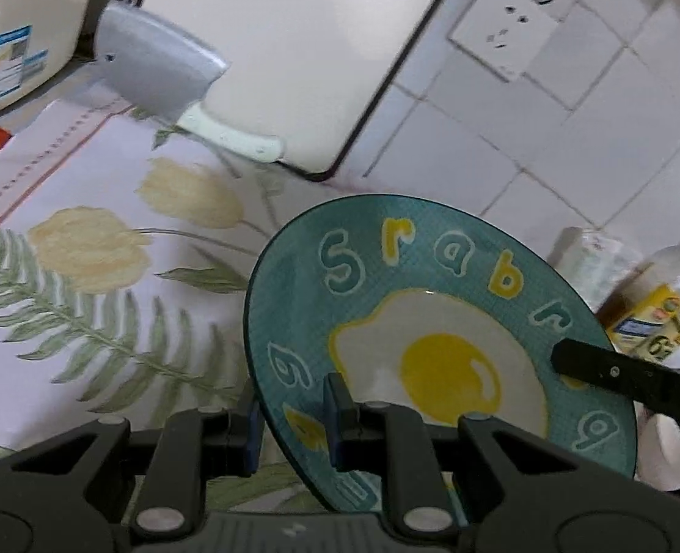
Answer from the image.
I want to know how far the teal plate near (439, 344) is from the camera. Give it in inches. 8.4 in
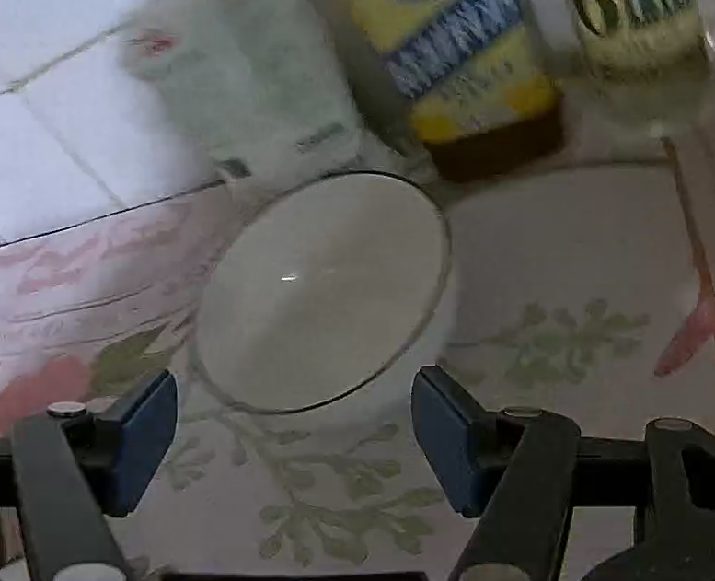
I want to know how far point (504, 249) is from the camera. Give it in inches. 12.7 in
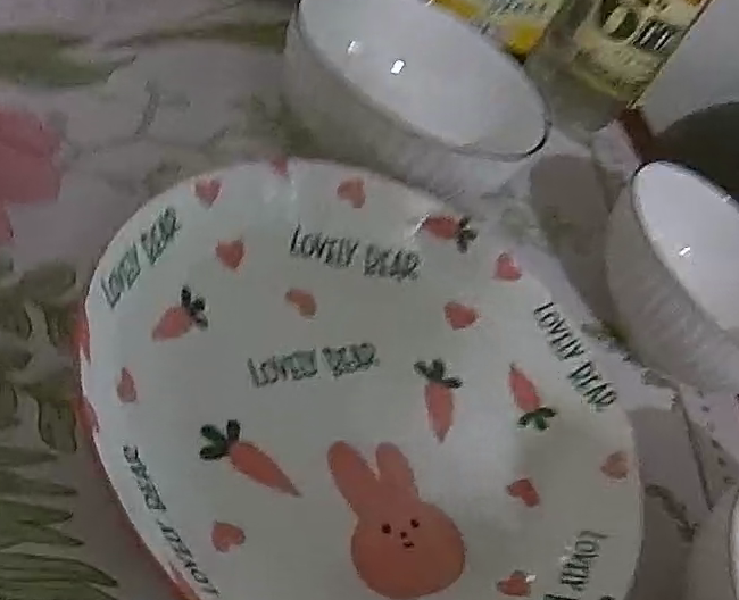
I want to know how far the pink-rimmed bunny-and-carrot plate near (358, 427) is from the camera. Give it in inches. 11.5 in
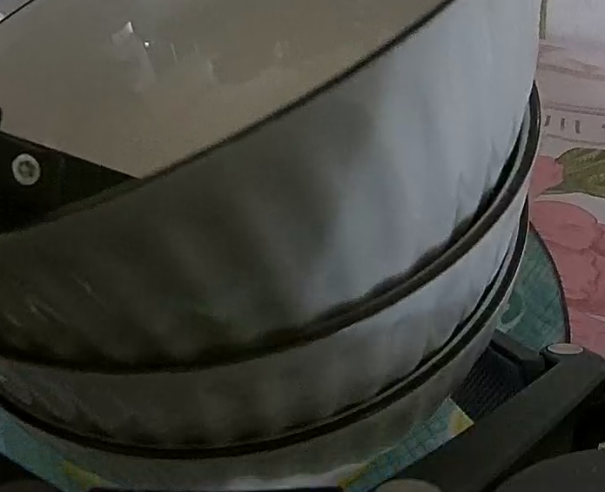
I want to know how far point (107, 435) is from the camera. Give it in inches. 3.4 in
